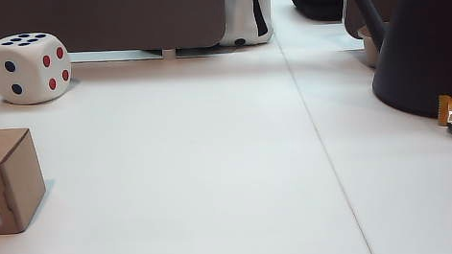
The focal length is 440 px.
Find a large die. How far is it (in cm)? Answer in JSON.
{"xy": [28, 63], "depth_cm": 57.3}
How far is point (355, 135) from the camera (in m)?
0.486
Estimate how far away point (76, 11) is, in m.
0.703
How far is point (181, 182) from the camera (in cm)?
41.9
